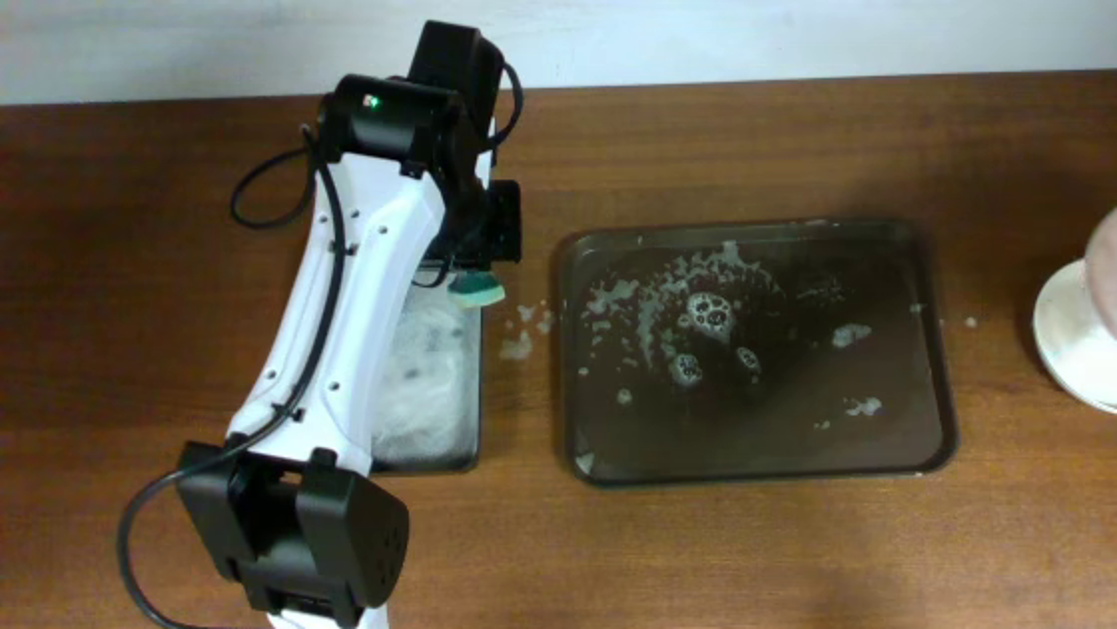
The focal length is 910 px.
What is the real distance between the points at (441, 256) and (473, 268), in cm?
3.0
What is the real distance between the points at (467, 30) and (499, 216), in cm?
15.1
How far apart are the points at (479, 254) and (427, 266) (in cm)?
4.4
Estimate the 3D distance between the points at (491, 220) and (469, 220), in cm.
5.6
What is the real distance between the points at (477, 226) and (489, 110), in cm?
8.7
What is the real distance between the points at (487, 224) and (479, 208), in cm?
3.9
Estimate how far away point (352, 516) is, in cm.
46.0
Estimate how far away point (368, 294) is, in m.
0.496
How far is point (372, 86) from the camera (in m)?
0.539
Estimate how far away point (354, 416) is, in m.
0.484
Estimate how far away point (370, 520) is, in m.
0.487
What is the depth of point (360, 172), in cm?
51.8
